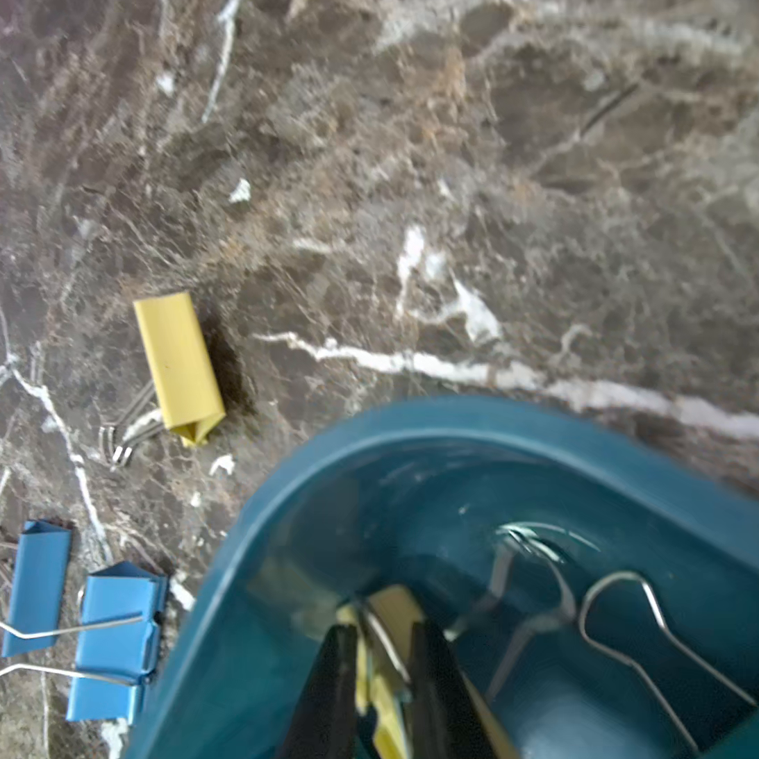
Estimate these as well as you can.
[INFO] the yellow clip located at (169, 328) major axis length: 54 millimeters.
